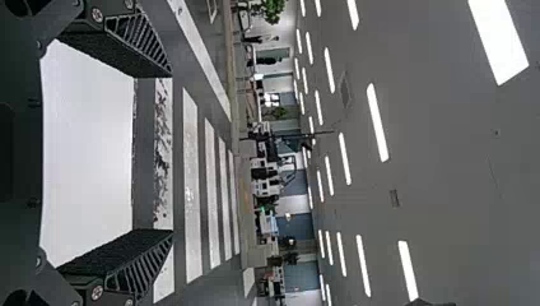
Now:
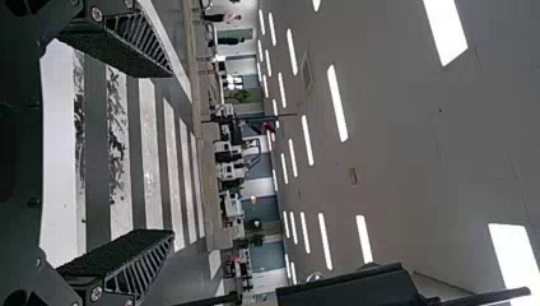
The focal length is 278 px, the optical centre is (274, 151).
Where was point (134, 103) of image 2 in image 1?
[178, 124]
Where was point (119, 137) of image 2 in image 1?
[164, 156]
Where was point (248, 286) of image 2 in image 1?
[282, 305]
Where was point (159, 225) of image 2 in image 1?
[197, 240]
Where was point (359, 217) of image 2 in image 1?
[402, 243]
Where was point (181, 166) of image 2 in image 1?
[219, 183]
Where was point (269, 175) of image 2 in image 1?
[304, 192]
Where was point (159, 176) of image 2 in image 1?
[199, 193]
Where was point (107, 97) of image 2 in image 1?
[155, 119]
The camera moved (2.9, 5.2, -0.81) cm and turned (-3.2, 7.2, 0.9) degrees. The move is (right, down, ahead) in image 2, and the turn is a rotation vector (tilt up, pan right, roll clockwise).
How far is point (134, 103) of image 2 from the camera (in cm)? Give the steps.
Same point in image 1: (178, 124)
Lens distortion: small
With the camera's turn undone = (178, 124) rotated by (3.2, -7.2, -0.9) degrees = (135, 108)
Parallax in y = 108 - 103 = 5 px, too small to triangulate
Depth by eye: about 295.1 cm
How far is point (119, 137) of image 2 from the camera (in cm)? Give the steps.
Same point in image 1: (164, 156)
Lens distortion: small
With the camera's turn undone = (164, 156) rotated by (3.2, -7.2, -0.9) degrees = (121, 142)
Parallax in y = 142 - 137 = 5 px, too small to triangulate
Depth by eye: about 248.2 cm
